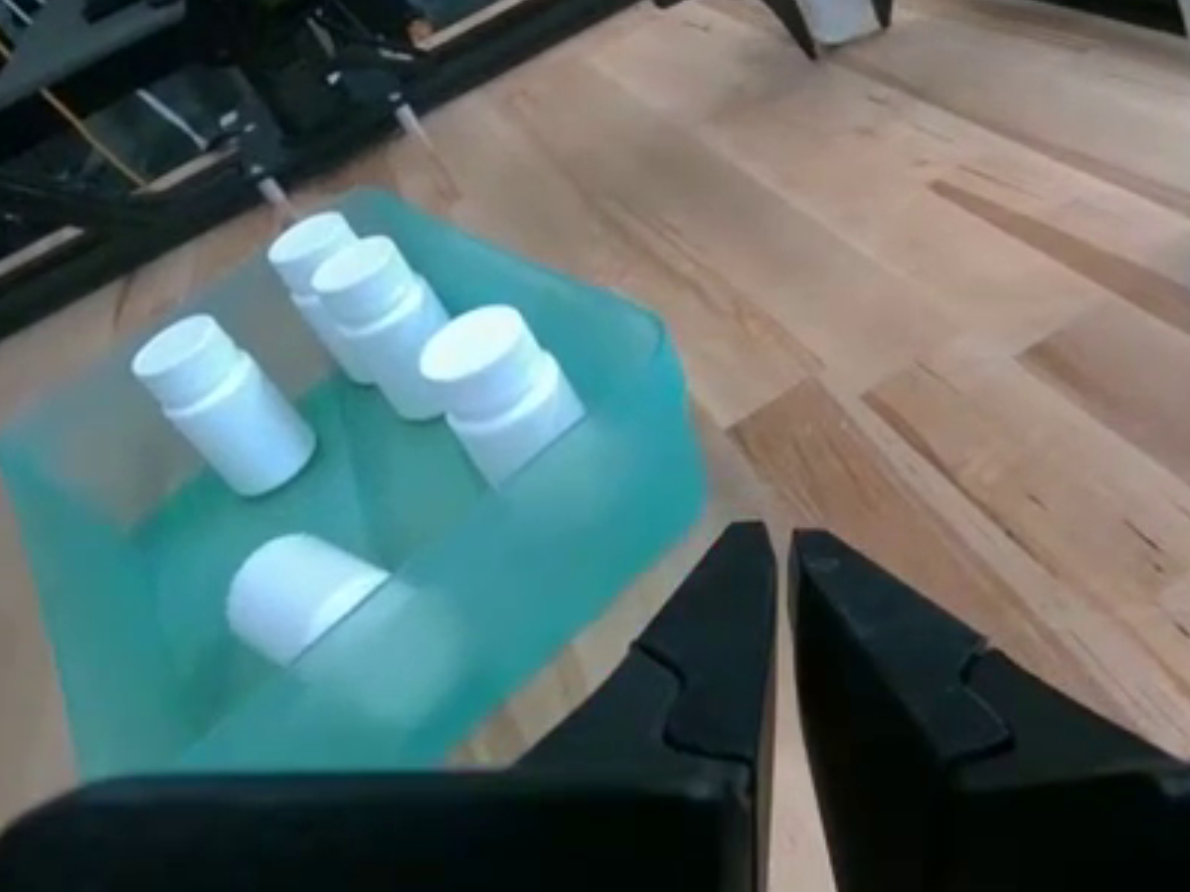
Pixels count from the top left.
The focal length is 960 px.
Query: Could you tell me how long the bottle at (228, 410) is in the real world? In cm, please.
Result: 7.6 centimeters
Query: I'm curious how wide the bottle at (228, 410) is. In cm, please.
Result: 3.8 centimeters
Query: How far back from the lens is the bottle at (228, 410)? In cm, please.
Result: 37.9 centimeters
